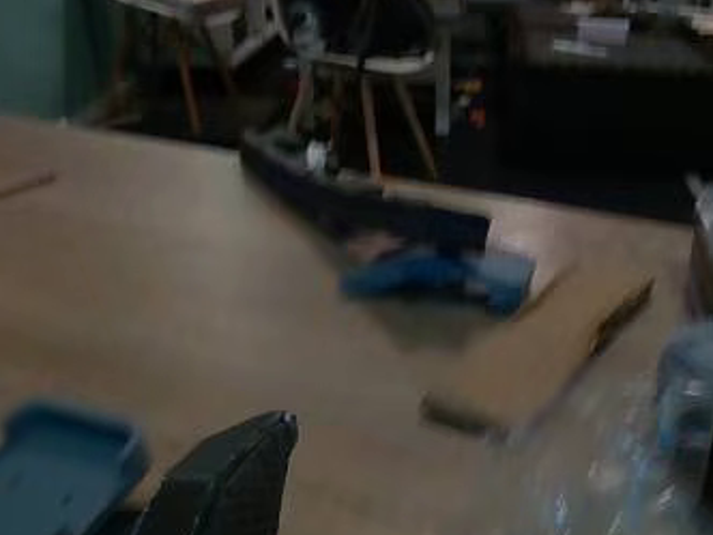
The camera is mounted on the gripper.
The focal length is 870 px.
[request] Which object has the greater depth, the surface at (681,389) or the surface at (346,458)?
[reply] surface at (346,458)
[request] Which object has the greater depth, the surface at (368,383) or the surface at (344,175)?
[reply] surface at (344,175)
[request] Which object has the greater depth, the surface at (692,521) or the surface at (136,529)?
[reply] surface at (692,521)
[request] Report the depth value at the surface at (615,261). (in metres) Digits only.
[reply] 0.436
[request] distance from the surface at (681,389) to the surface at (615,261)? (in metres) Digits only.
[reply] 0.185
